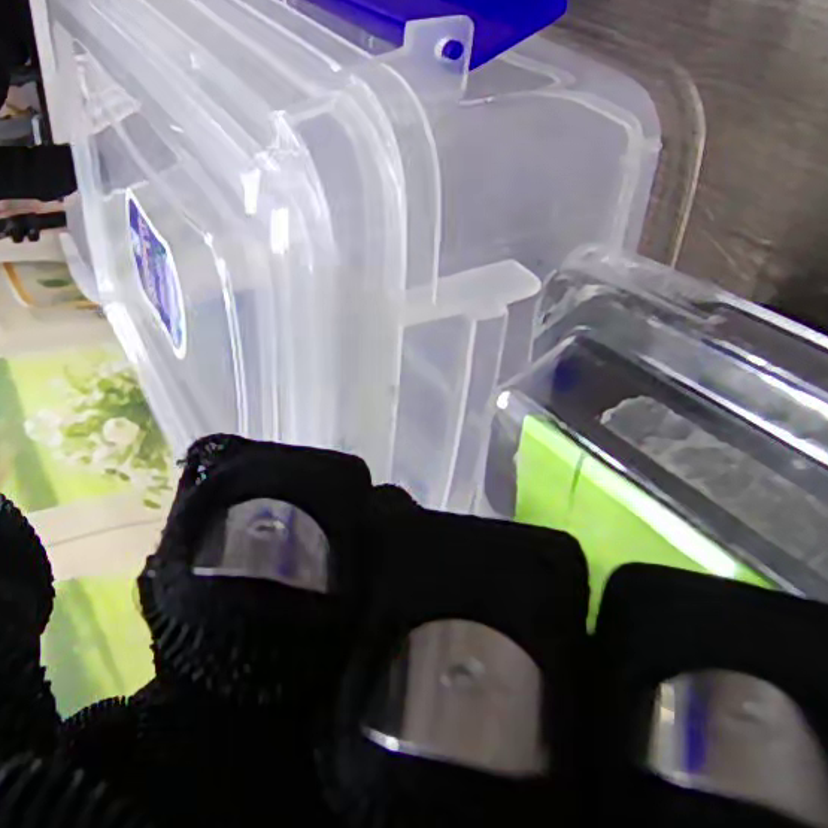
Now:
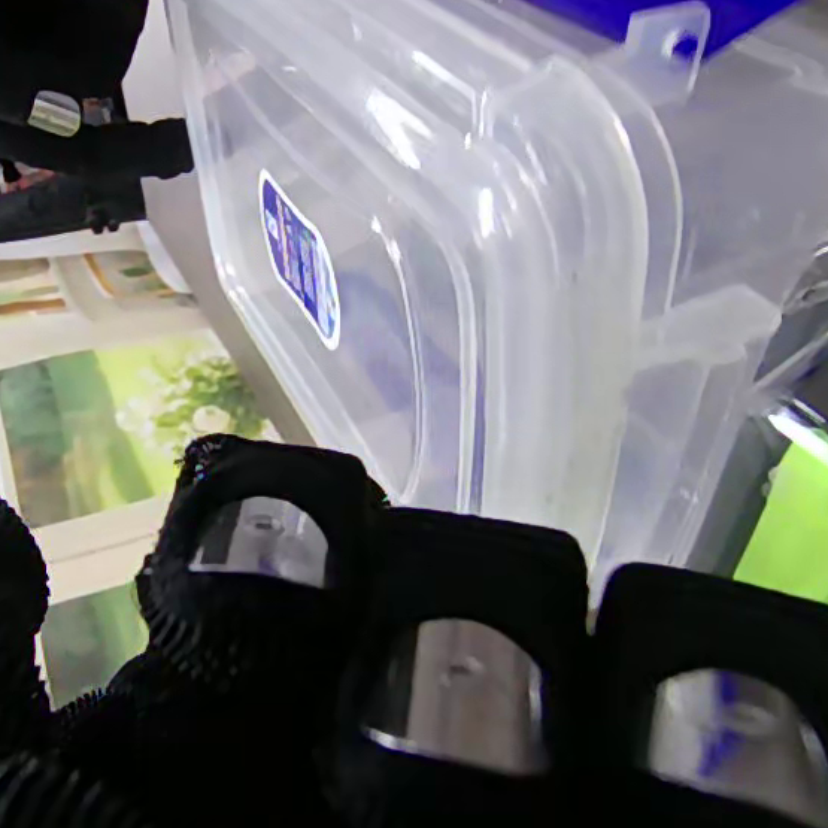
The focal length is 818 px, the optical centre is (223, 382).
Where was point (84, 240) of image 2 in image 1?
[3, 249]
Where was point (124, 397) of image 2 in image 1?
[34, 406]
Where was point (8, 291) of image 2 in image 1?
out of view
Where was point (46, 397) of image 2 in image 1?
out of view
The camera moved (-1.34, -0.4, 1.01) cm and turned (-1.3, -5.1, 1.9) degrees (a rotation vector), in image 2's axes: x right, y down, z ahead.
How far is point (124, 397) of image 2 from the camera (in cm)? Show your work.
Same point in image 1: (34, 406)
Lens distortion: small
Corrected for the turn = (34, 406) rotated by (1.3, 5.1, -1.9) degrees = (110, 392)
Parallax in x = 110 - 124 = -14 px
Pixels from centre = 110 - 223 = -113 px
Depth = (focal length × move right - pixels from centre × move ahead) / parallax = (818 × (-1.34) - (-113) × 1.01) / (-14) = (-1096.12 - (-114.13)) / (-14) = -981.99 / (-14) = 70.1 cm
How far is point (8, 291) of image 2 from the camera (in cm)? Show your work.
Same point in image 1: out of view, so can't triangulate
Estimated depth ≈ 90.5 cm
